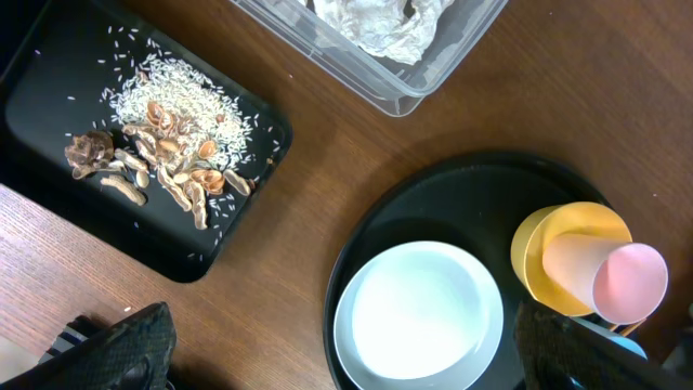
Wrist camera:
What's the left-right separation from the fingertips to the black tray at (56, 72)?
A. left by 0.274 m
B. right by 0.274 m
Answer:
A
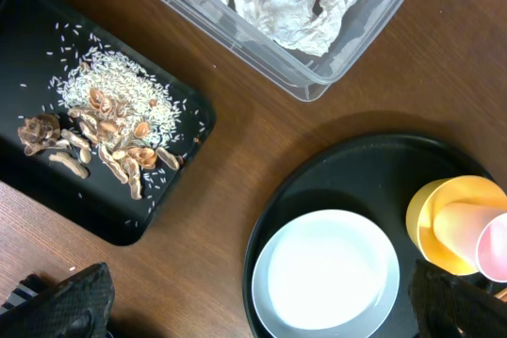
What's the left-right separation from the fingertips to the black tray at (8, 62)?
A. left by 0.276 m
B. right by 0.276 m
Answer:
A
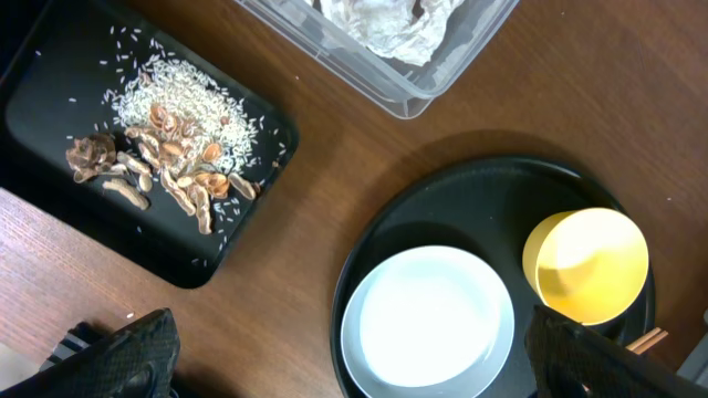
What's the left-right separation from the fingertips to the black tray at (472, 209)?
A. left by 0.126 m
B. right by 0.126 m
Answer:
B
